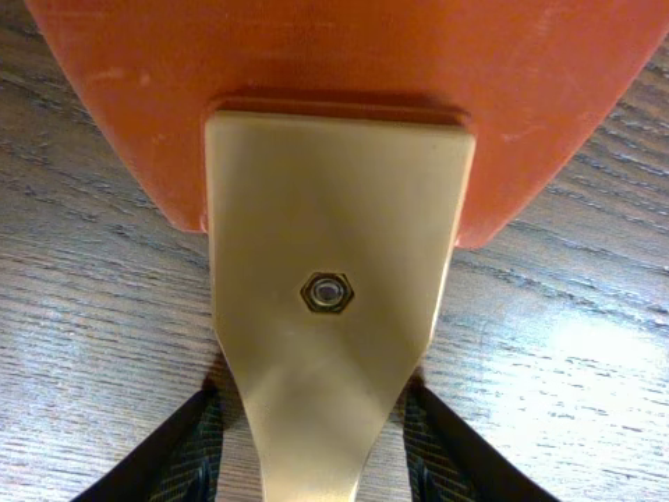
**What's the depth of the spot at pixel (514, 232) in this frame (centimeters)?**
8 cm

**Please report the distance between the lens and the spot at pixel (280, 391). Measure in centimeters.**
7 cm

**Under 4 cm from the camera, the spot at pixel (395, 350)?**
no

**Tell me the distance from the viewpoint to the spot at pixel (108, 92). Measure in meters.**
0.06 m

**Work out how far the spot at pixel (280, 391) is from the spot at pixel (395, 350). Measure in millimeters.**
20 mm

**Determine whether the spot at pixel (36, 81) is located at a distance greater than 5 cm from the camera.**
yes

